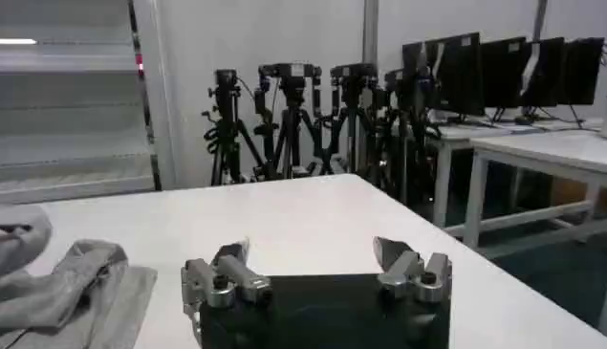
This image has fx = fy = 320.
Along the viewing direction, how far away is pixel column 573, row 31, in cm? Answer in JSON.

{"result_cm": 207}

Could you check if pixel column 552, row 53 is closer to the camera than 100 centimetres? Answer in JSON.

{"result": false}

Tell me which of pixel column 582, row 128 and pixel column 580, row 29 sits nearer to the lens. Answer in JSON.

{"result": "pixel column 582, row 128"}

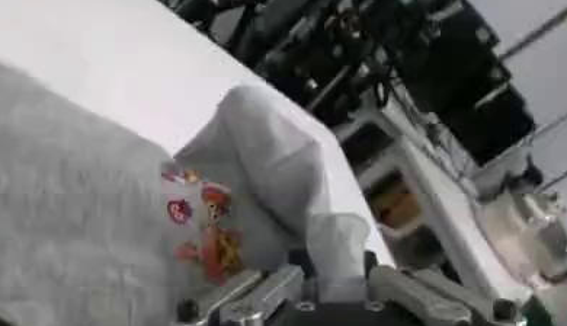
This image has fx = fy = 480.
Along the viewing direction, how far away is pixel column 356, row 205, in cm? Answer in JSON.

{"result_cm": 67}

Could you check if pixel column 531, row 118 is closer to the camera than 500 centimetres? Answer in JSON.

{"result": true}

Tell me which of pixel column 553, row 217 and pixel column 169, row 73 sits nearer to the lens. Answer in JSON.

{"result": "pixel column 169, row 73"}

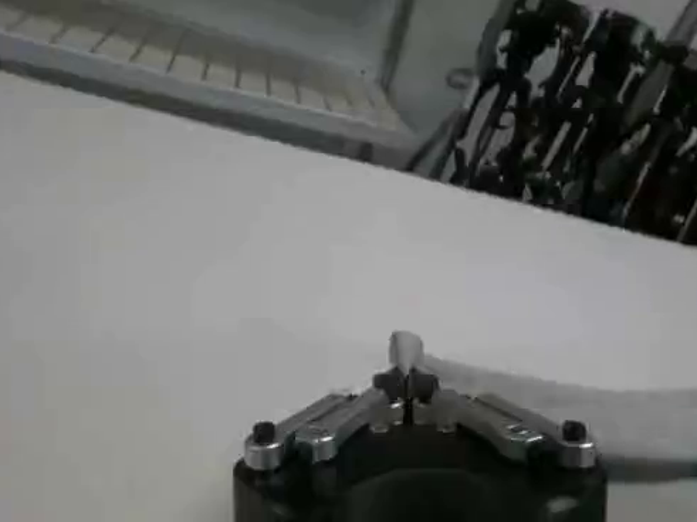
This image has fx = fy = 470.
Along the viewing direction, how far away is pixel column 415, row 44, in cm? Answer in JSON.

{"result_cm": 112}

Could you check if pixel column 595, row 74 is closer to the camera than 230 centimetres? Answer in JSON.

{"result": true}

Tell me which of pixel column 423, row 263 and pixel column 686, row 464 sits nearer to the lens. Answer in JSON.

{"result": "pixel column 686, row 464"}

